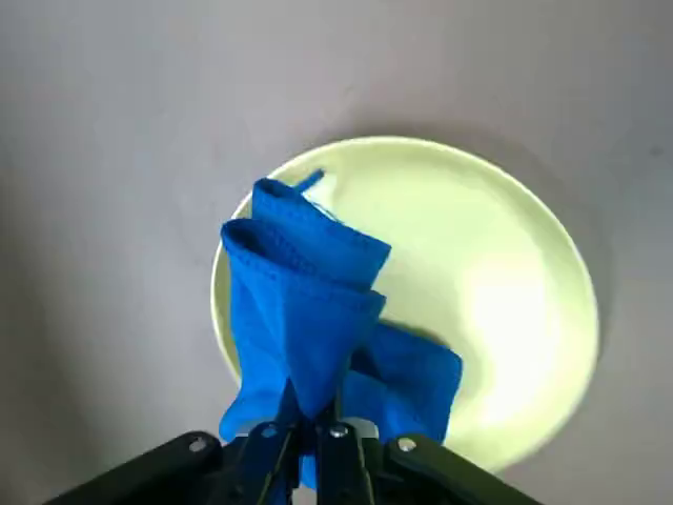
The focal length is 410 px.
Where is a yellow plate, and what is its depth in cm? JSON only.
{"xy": [485, 270], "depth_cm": 18.6}
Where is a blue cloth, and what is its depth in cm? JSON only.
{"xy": [307, 307], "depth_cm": 13.5}
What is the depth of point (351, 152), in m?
0.17
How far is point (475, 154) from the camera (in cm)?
17.5
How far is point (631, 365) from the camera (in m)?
0.19
